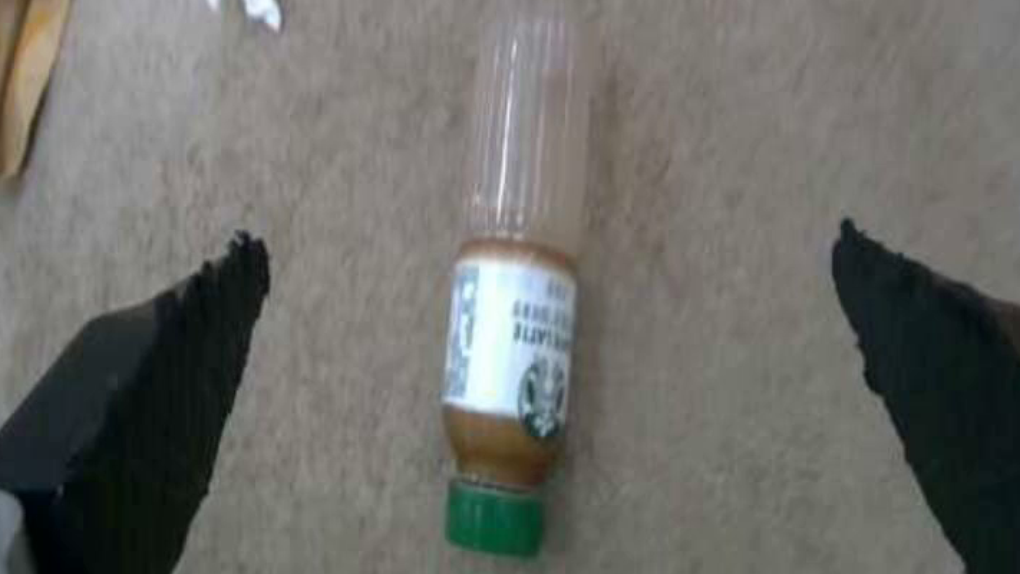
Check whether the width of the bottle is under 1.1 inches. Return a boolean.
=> False
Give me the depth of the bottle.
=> Roughly 10.5 inches.
